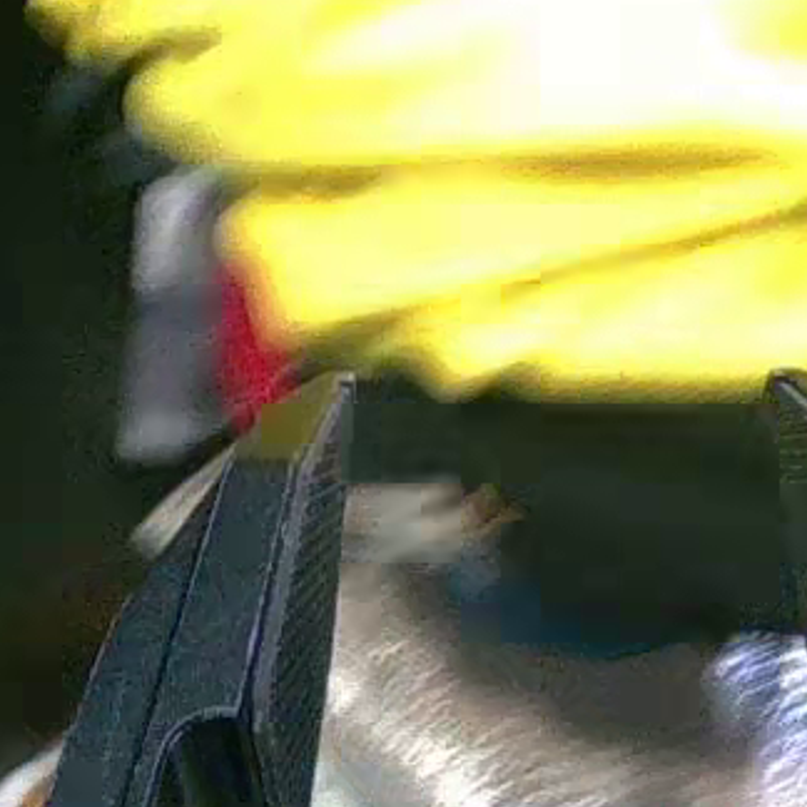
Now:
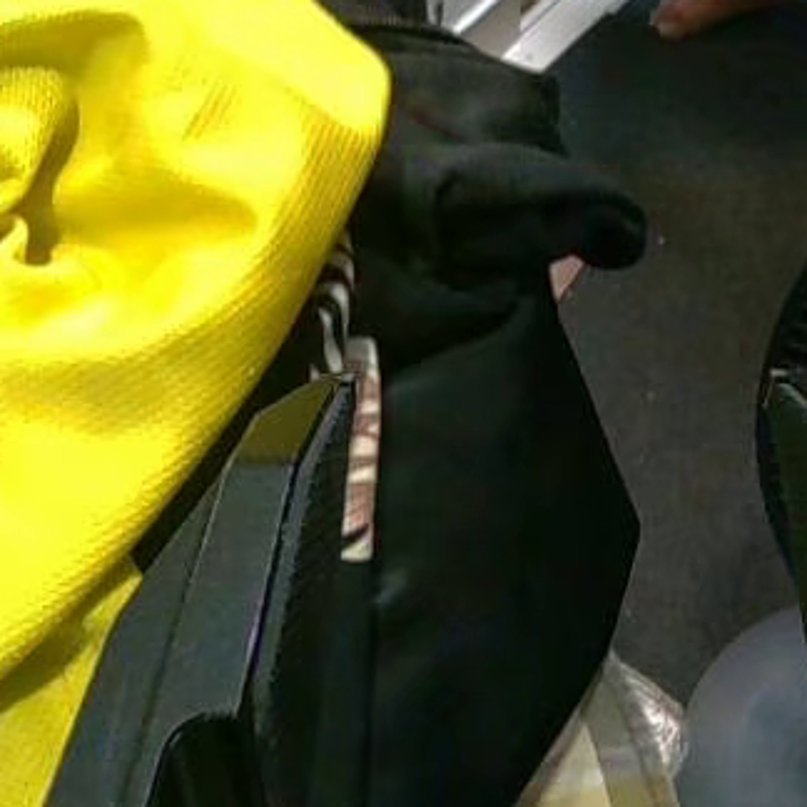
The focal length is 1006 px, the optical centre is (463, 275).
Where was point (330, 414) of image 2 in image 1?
on the gripper
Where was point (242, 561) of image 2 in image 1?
on the gripper
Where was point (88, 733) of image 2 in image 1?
on the gripper
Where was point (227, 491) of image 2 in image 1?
on the gripper
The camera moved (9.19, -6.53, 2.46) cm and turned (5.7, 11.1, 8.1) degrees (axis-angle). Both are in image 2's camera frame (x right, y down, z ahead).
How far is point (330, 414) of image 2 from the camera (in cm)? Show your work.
Match in image 1: it moves with the camera, so can't triangulate
Depth by eye ≈ 9.9 cm
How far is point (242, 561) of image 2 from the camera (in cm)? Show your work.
Match in image 1: it moves with the camera, so can't triangulate
Depth by eye ≈ 7.8 cm
